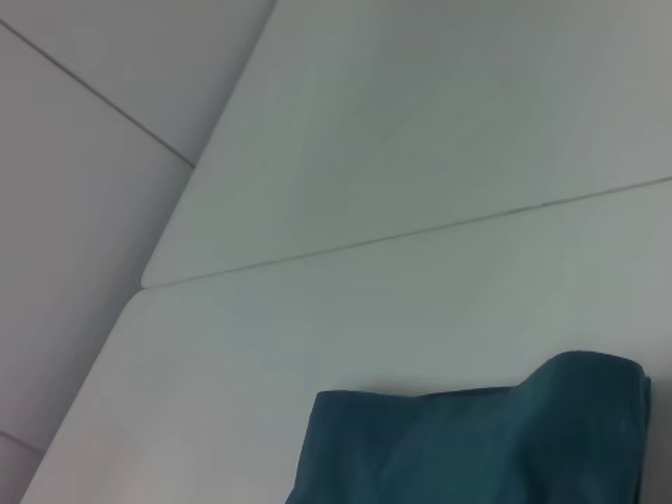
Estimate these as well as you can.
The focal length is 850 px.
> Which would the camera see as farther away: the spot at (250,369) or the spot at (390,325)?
I'd go with the spot at (250,369).
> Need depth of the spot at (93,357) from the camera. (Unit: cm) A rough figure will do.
The camera is 104 centimeters from the spot at (93,357).
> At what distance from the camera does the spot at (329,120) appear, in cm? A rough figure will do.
Looks like 87 centimeters.
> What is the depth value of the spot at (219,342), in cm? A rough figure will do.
That's 78 centimeters.
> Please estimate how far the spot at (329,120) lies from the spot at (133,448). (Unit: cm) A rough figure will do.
Just about 37 centimeters.
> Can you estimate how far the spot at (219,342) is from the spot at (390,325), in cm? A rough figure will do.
My estimate is 23 centimeters.
